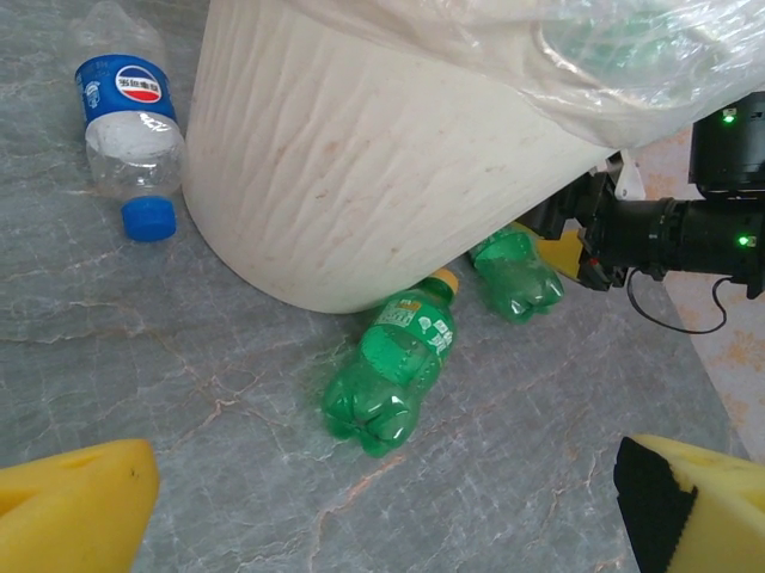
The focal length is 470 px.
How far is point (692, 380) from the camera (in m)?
0.61
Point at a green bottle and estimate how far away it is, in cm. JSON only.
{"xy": [373, 399], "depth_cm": 28.3}
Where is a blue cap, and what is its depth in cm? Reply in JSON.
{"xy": [147, 215], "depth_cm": 28.6}
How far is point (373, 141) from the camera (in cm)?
20.4
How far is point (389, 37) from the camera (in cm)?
16.3
